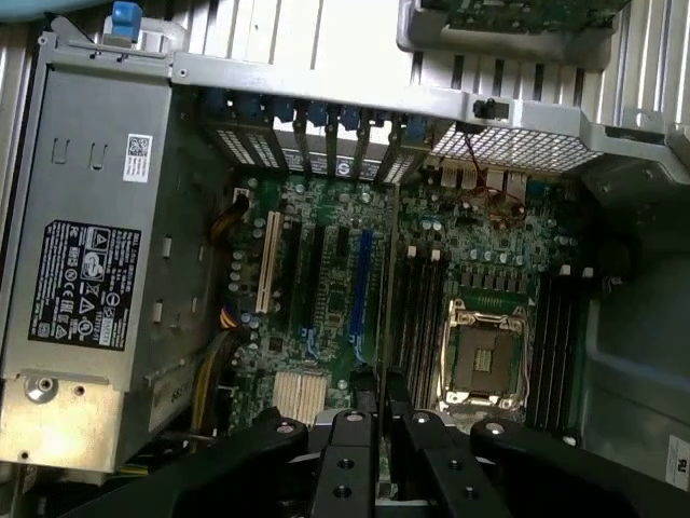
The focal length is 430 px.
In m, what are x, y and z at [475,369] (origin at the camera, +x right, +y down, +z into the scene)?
(0.116, 0.093, 0.373)

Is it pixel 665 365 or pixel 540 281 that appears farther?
pixel 540 281

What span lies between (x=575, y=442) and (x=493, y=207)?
0.21 meters

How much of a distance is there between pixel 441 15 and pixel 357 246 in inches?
8.34

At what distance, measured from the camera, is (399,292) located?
14.67 inches

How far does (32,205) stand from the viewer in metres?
0.22

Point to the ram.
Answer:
(386, 302)

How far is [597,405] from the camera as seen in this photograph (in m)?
0.35

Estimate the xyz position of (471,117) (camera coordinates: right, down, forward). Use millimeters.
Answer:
(69, -80, 229)

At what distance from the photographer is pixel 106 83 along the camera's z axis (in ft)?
0.73

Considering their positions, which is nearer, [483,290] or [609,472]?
[609,472]

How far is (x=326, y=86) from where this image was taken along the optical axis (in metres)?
0.22

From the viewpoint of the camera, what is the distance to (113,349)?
0.22m

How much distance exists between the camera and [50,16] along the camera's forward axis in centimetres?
37.3

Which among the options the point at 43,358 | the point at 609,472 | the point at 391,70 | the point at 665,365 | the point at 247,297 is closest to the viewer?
the point at 609,472

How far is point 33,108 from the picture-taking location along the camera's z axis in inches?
8.66

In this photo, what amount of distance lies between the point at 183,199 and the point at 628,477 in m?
0.26

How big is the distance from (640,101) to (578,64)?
0.07 m
